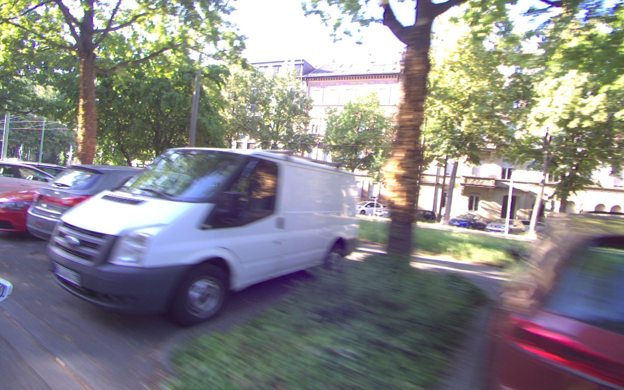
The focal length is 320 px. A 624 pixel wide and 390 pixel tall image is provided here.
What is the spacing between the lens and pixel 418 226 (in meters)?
4.51

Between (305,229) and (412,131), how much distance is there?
6.76 ft

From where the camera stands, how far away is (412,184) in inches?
177

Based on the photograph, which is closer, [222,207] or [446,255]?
[222,207]

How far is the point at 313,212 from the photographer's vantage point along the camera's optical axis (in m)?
5.02

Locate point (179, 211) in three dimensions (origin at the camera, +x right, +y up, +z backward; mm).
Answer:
(-1343, -77, -3216)

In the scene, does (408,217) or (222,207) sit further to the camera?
(408,217)

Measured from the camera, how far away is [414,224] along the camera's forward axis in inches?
177

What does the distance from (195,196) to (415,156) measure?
2.96 metres

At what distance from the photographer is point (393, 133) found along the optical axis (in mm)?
4751

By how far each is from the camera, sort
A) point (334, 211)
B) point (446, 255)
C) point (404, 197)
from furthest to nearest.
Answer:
1. point (446, 255)
2. point (334, 211)
3. point (404, 197)

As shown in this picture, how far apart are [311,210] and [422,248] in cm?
550

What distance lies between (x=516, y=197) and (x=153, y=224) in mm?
40817

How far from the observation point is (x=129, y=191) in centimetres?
377

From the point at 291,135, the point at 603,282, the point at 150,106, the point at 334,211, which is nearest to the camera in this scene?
the point at 603,282

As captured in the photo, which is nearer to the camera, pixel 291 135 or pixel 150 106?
pixel 150 106

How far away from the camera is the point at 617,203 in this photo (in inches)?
1262

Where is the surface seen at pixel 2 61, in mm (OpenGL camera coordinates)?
(-10646, 4684, -10978)

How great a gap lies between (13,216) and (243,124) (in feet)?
81.9

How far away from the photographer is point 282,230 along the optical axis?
4397 millimetres

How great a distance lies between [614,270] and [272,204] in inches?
136

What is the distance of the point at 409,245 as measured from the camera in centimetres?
450

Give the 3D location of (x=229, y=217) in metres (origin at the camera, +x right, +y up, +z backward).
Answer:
(-0.89, -0.14, -3.43)
